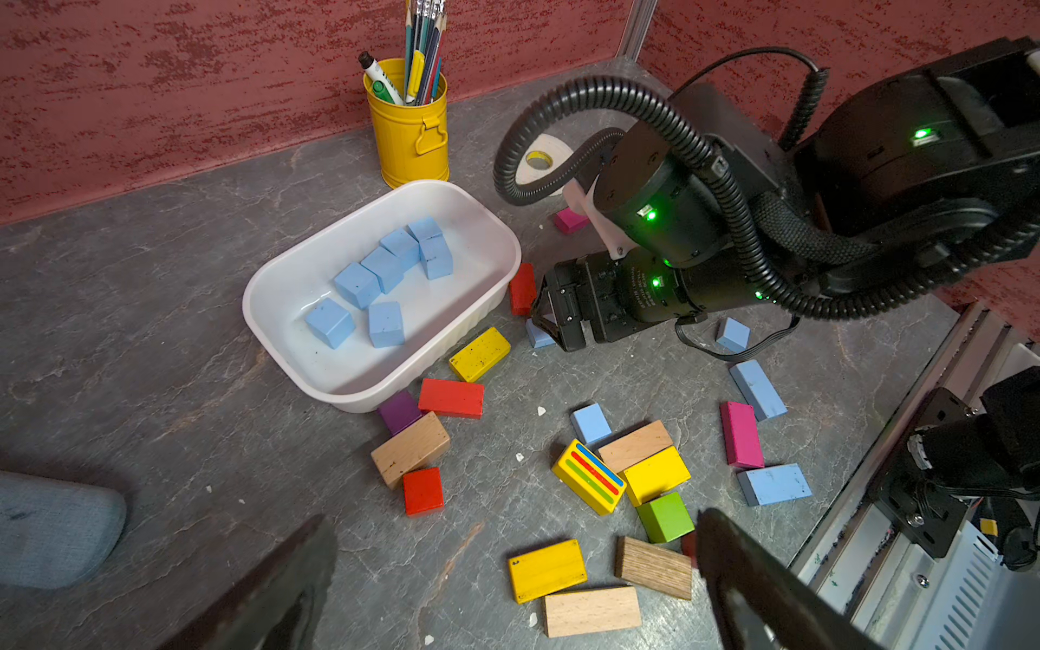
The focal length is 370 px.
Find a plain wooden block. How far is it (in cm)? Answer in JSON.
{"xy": [597, 610], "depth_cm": 28.3}
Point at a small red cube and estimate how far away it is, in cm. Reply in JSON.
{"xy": [424, 493], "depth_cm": 29.3}
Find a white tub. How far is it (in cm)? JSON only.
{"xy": [355, 375], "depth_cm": 35.9}
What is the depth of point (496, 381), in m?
0.378
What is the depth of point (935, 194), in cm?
14.5
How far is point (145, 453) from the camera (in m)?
0.305
